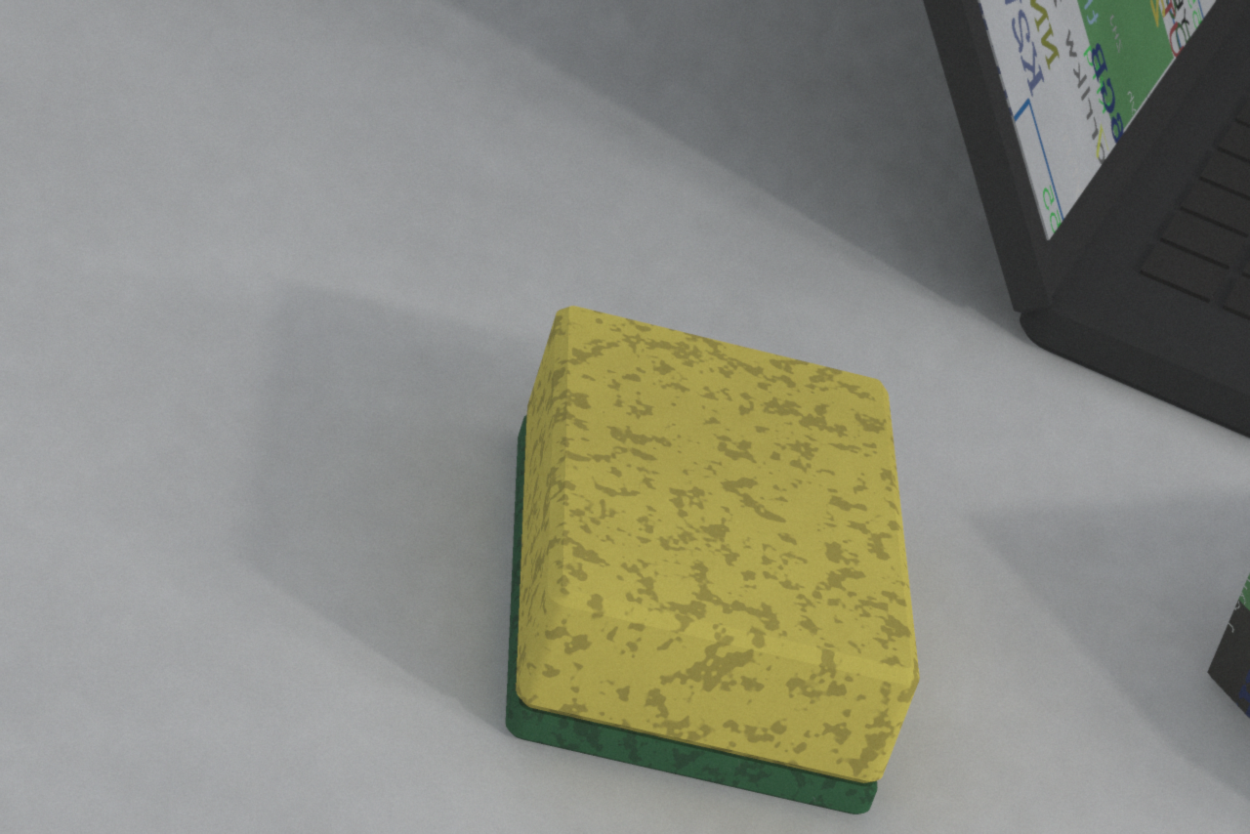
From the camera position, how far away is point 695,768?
0.68 m

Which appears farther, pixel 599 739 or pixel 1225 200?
pixel 1225 200

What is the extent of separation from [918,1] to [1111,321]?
16.6 cm

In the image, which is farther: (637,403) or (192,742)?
(637,403)

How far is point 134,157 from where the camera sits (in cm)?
80.7

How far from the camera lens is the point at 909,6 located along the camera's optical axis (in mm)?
975

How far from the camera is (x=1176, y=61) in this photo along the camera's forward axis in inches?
37.08

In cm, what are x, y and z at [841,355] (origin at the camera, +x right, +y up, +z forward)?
(4.4, 1.2, 81.8)

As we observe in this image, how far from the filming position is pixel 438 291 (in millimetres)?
795

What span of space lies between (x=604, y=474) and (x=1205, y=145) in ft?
0.91

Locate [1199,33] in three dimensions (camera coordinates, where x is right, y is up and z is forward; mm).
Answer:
(136, 91, 962)

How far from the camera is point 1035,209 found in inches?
33.00

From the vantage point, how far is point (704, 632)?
2.178 feet

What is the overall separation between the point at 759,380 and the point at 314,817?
0.14 m

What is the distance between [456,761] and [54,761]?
6.9cm

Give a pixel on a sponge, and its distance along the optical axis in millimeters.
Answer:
(709, 563), 679 millimeters

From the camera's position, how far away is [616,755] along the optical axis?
676 mm

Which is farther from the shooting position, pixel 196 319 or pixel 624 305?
pixel 624 305
